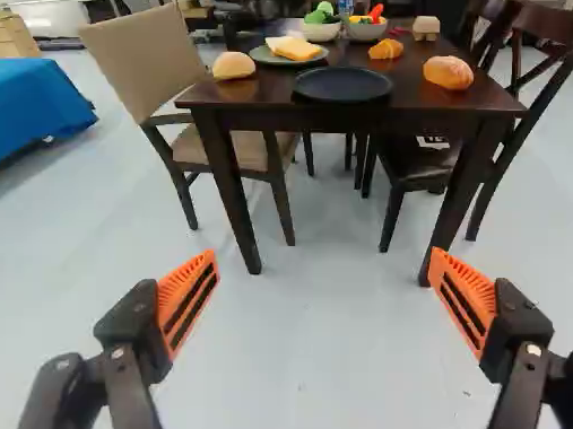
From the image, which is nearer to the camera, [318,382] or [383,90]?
[383,90]

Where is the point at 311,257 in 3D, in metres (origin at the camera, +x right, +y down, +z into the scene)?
(0.104, 0.177, 1.103)

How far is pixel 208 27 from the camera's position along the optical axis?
3.52 meters

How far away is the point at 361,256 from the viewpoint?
1.08 m

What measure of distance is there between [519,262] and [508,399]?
1.22 metres

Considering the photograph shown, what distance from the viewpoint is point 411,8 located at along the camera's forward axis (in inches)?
122.12

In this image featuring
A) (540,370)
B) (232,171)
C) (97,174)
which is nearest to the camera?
(540,370)

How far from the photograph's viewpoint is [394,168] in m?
0.85

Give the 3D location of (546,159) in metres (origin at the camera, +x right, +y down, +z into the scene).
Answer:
(1.563, -0.328, 1.400)

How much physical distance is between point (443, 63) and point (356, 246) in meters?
0.73

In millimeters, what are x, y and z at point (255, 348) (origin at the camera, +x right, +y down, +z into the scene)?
(-92, 422, 888)

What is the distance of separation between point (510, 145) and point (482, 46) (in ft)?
1.50

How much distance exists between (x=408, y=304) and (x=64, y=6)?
567.4cm

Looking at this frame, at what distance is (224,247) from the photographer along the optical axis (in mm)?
1195

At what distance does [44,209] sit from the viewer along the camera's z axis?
1.54m

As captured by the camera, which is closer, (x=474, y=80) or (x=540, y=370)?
(x=540, y=370)

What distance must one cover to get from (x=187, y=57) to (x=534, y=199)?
1.70m

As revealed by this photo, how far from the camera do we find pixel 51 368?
0.379 feet

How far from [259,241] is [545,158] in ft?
5.74

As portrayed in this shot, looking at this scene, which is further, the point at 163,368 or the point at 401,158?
the point at 401,158

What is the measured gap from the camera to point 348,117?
1.834ft

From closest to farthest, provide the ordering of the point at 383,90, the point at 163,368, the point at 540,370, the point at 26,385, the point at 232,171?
the point at 540,370 < the point at 163,368 < the point at 383,90 < the point at 232,171 < the point at 26,385

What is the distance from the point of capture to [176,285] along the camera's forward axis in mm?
153
